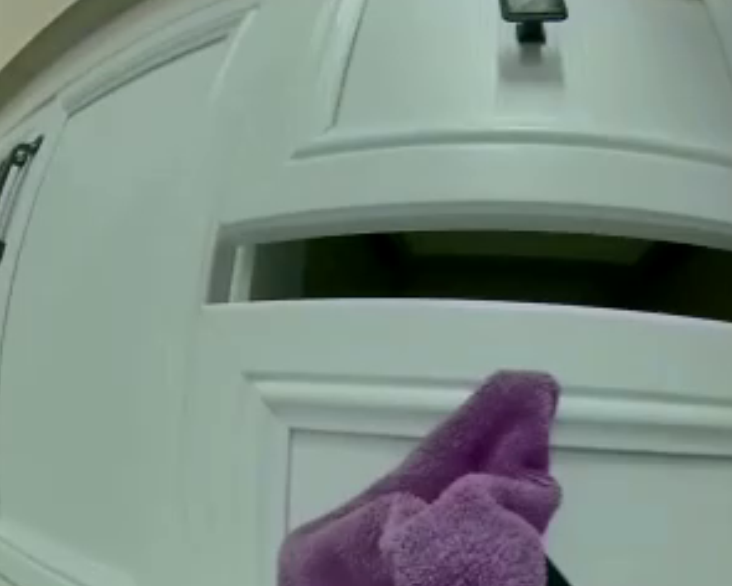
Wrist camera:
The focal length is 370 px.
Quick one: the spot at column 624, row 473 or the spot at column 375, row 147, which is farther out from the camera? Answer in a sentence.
In this photo, of the spot at column 375, row 147 and the spot at column 624, row 473, the more distant one is the spot at column 375, row 147.
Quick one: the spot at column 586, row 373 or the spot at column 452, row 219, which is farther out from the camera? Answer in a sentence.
In this photo, of the spot at column 452, row 219 and the spot at column 586, row 373, the more distant one is the spot at column 452, row 219.
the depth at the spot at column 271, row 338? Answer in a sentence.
The spot at column 271, row 338 lies at roughly 15.2 cm from the camera.
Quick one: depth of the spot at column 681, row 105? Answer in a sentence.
From where the picture was taken, the spot at column 681, row 105 is about 13.8 cm away.
